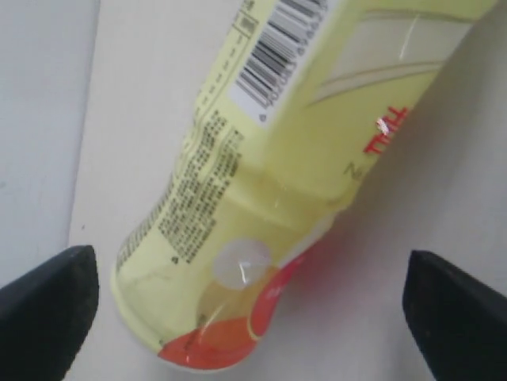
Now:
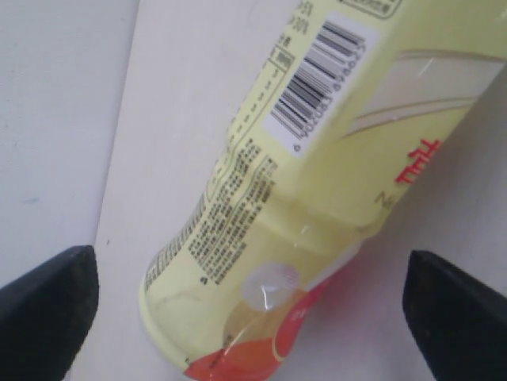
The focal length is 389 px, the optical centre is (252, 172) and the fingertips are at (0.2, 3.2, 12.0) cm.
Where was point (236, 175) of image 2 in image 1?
[203, 149]
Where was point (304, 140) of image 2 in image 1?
[270, 109]
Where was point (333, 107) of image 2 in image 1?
[297, 73]
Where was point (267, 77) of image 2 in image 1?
[231, 44]
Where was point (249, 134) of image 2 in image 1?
[214, 106]
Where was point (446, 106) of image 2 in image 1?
[414, 71]
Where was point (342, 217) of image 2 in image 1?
[312, 190]
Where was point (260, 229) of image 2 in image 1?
[229, 205]
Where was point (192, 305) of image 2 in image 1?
[164, 285]
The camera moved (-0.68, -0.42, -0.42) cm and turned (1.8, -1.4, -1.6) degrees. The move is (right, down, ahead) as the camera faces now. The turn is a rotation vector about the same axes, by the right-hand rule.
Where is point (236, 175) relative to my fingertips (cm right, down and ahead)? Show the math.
In image 1: (203, 149)
Lens distortion: small
Without the rotation = (203, 149) rotated by (-1.8, 1.4, 1.6) degrees = (213, 160)
Disparity in x = 213 − 236 = -23 px
Pixels from centre = 213 − 252 = -39 px
Depth = (focal length × move right − pixels from centre × move ahead) / disparity = (389 × (-0.68) − (-39) × (-0.42)) / (-23) = (-264.52 − 16.38) / (-23) = -280.9 / (-23) = 12.2 cm
Right of the camera = (x − centre x) × depth / focal length = (236 − 252) × 12.2 / 389 = -0.5 cm
Down from the camera = (y − centre y) × depth / focal length = (175 − 172) × 12.2 / 389 = 0.1 cm
From the fingertips = (right, down, depth) − fingertips = (-0.5, 0.1, 12.2) − (0.2, 3.2, 12.0) = (-0.7, -3.1, 0.2) cm
Between the fingers? no
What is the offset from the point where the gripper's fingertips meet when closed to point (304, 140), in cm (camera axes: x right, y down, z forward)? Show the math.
In image 1: (270, 109)
Lens distortion: small
Without the rotation = (270, 109) rotated by (-1.8, 1.4, 1.6) degrees = (281, 122)
Disparity in x = 281 − 304 = -23 px
Pixels from centre = 281 − 252 = 29 px
Depth = (focal length × move right − pixels from centre × move ahead) / disparity = (389 × (-0.68) − 29 × (-0.42)) / (-23) = (-264.52 − (-12.18)) / (-23) = -252.34 / (-23) = 11.0 cm
Right of the camera = (x − centre x) × depth / focal length = (304 − 252) × 11.0 / 389 = 1.5 cm
Down from the camera = (y − centre y) × depth / focal length = (140 − 172) × 11.0 / 389 = -0.9 cm
From the fingertips = (right, down, depth) − fingertips = (1.5, -0.9, 11.0) − (0.2, 3.2, 12.0) = (1.3, -4.1, -1.0) cm
Between the fingers? no
